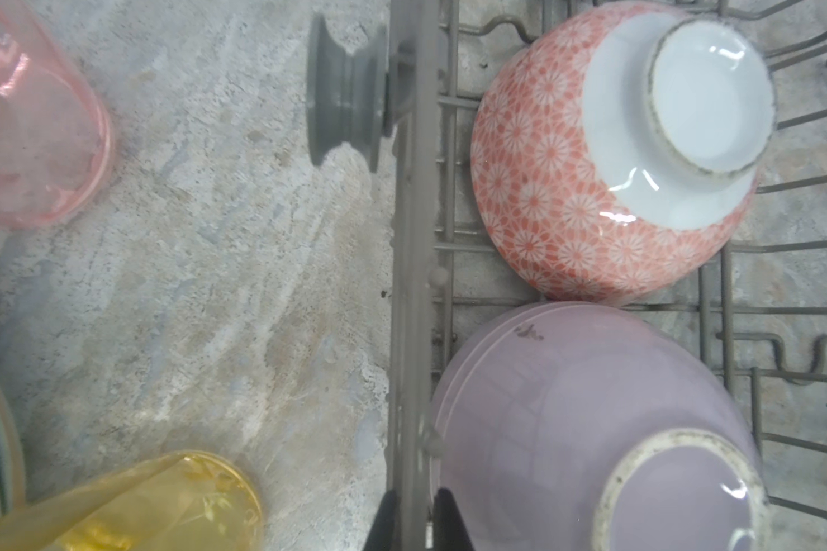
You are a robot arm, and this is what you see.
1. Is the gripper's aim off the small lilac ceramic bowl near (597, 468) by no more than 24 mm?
No.
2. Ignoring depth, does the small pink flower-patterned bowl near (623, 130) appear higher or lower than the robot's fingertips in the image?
Higher.
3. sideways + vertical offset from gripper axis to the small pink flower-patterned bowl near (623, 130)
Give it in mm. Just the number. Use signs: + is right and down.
(+65, -78)
